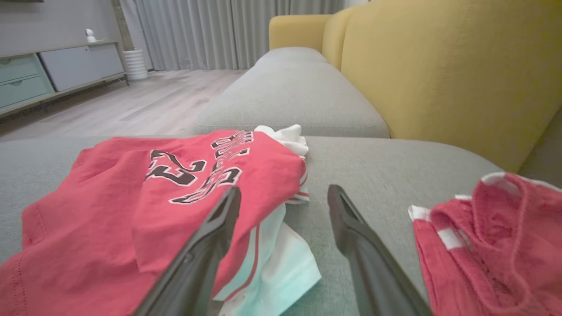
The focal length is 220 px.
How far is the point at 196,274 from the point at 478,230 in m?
0.222

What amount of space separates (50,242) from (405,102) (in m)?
0.673

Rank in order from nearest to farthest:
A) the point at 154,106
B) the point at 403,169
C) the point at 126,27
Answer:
the point at 403,169 → the point at 154,106 → the point at 126,27

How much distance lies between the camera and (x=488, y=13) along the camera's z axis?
0.363 m

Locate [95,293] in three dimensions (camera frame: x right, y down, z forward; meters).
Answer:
(-0.136, 0.086, 0.153)

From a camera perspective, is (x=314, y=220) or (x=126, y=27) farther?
(x=126, y=27)

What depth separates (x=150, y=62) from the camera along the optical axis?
11.046 ft

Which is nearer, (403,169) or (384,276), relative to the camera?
(384,276)

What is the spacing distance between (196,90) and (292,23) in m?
1.261

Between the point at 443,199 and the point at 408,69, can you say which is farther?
the point at 408,69

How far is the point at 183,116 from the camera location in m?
1.624

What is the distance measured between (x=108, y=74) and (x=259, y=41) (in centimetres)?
198.3

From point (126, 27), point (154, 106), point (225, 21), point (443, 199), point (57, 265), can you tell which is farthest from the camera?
point (225, 21)

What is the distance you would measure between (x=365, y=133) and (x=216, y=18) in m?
3.433

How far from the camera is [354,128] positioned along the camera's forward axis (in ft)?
1.854

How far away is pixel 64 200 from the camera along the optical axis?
0.199m

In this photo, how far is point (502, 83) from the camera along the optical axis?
1.361ft

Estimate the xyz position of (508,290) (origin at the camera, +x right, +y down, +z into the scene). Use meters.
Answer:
(0.171, 0.087, 0.154)

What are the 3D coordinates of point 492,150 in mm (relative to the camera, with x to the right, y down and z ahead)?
(499, -60, 493)

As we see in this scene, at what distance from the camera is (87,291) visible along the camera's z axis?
153 mm

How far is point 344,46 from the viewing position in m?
1.324

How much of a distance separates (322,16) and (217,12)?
161.0 cm

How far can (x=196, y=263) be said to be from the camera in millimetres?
65
